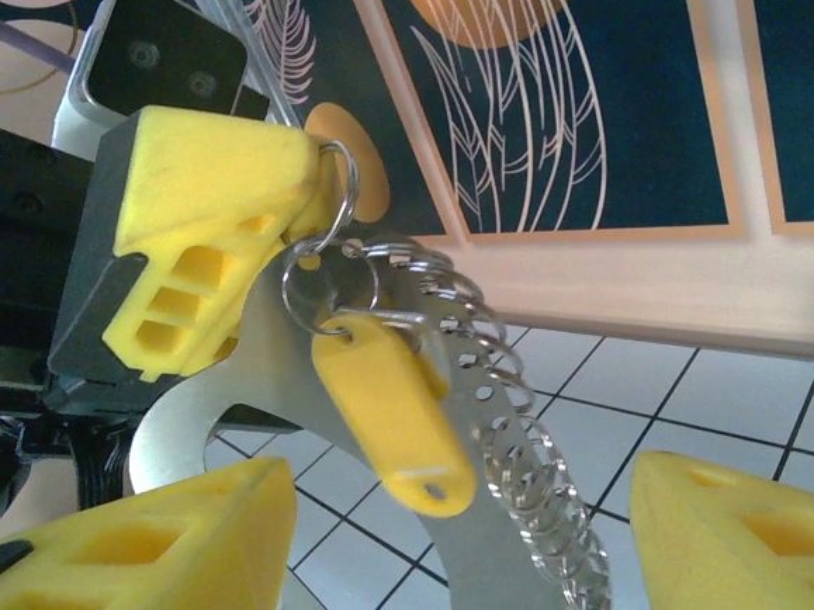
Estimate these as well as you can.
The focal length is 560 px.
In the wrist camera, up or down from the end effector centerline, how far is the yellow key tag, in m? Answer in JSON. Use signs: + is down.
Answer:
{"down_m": -0.008}
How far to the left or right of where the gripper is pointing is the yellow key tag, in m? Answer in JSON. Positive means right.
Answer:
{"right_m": -0.011}
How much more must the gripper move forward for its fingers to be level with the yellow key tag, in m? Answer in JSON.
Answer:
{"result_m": 0.007}
